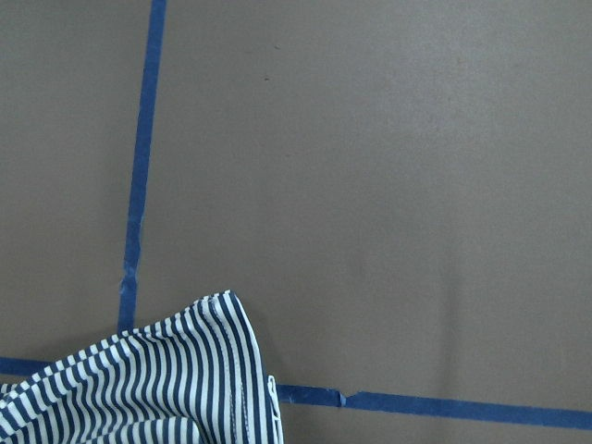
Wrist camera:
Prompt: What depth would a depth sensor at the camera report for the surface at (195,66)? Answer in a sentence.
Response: The surface at (195,66) appears at a camera distance of 26.6cm.

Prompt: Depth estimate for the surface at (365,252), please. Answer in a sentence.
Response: Measured from the camera, the surface at (365,252) is 24.7cm away.

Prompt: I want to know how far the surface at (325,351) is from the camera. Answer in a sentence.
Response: The camera's distance to the surface at (325,351) comes out to 24.1cm.

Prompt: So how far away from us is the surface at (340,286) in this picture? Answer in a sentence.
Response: The surface at (340,286) appears at a camera distance of 24.5cm.

